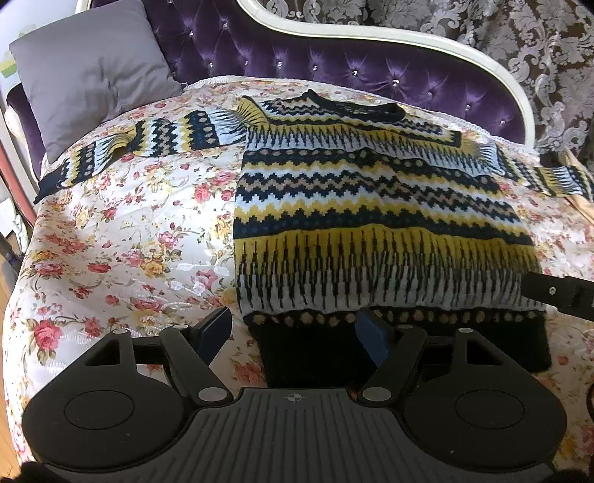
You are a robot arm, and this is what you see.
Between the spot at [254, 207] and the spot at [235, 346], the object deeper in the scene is the spot at [254, 207].
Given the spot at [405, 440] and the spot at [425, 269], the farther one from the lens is the spot at [425, 269].
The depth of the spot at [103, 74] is 15.2 inches.
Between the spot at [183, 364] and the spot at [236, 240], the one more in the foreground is the spot at [183, 364].
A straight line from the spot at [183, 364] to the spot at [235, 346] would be 6.3 inches long.
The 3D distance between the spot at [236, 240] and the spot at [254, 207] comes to 1.5 inches.
